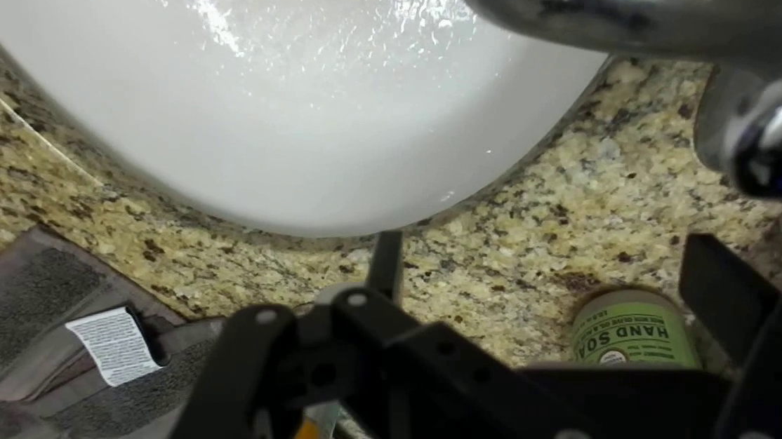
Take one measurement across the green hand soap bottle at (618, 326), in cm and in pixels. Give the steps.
True size ≈ 6.5 cm
Opposite edges: (571, 325), (689, 328)
Apparent size = √((689 - 571)² + (328 - 325)²) = 118 px
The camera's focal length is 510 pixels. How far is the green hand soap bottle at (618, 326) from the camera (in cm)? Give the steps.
Distance from the camera = focal length × true size / apparent size = 510 × 6.5 / 118 = 28.1 cm
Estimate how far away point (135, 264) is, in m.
0.338
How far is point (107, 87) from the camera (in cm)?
30.1
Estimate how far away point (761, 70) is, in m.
0.163
